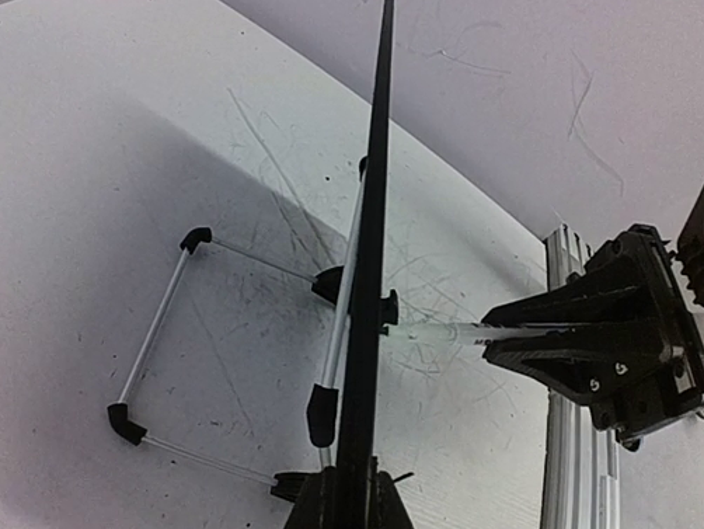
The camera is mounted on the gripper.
Question: What's the difference between how far pixel (678, 20) is and how far pixel (403, 399) is from the camera?
(A) 2.8 inches (B) 4.0 inches
Answer: B

Question: Under 8.9 inches from the camera, pixel (220, 63)?
(A) Yes (B) No
Answer: B

Question: Which of these is closer to the viewer: pixel (89, 2) or pixel (351, 438)?
(A) pixel (89, 2) (B) pixel (351, 438)
Answer: B

Question: From this vantage point, how far off is pixel (463, 295)?
(A) 18.6 inches (B) 11.5 inches
Answer: A

Question: Give the depth of pixel (338, 243) relative to the camera.
(A) 25.9 inches (B) 16.5 inches
Answer: B

